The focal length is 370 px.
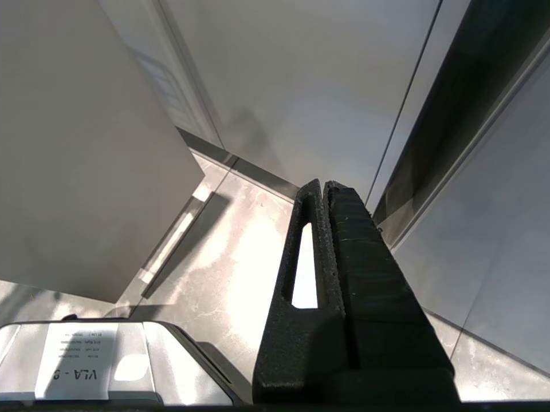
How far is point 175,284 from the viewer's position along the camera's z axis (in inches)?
31.14

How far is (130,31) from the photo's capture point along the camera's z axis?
54.8 centimetres

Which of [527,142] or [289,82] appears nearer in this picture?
[527,142]

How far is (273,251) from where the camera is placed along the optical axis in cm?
79.2

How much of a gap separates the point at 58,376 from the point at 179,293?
30.5 centimetres

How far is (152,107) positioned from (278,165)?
256 mm

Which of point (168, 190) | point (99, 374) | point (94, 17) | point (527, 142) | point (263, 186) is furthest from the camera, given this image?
point (263, 186)

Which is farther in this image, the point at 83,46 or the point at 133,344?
the point at 133,344

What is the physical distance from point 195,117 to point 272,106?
0.24m

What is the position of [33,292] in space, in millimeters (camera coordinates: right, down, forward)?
(-510, 183, 796)

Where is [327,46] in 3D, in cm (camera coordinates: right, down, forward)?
(5.3, -16.1, 36.4)

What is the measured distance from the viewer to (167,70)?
598 mm

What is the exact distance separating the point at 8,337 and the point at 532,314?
0.71 meters

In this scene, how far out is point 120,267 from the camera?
0.66m

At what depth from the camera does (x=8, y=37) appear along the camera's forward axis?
1.073ft

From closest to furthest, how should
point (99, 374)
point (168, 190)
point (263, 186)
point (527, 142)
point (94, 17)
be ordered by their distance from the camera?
point (527, 142) < point (94, 17) < point (99, 374) < point (168, 190) < point (263, 186)

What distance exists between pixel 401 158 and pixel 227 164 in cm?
50.3

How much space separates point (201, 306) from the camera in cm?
76.8

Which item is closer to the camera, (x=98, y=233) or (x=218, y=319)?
(x=98, y=233)

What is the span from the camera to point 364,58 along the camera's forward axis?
351mm

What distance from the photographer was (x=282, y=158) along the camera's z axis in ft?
2.18

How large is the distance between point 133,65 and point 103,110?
2.66 inches

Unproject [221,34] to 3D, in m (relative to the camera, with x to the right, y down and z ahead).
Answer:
(-0.064, -0.205, 0.439)
